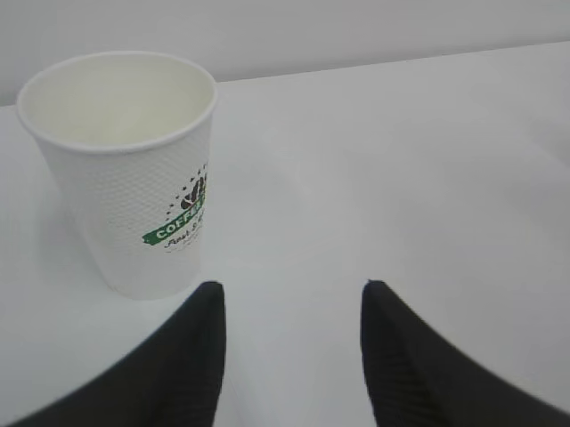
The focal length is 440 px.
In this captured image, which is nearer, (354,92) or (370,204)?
(370,204)

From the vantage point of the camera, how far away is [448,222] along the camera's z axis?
317 mm

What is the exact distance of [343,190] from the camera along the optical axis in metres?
0.336

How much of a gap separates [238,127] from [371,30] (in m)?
0.229

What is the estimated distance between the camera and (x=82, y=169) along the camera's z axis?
17.2 cm

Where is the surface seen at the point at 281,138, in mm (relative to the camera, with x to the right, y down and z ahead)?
(-3, -54, 385)

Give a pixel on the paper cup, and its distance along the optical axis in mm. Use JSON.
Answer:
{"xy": [134, 178], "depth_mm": 179}

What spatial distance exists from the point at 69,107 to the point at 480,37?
54.1 centimetres

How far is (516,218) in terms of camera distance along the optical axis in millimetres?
326

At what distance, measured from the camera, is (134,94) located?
0.237 meters

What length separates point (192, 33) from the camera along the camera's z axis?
1.438 ft

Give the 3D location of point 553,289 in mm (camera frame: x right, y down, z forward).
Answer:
(168, 57, 277)

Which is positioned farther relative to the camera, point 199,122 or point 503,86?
point 503,86

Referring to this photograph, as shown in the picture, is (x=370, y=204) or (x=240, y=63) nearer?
(x=370, y=204)

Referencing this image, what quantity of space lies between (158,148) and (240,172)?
6.71 inches

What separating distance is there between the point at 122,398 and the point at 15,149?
33.6cm

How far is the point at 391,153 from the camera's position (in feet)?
1.246

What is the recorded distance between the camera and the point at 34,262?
261 mm
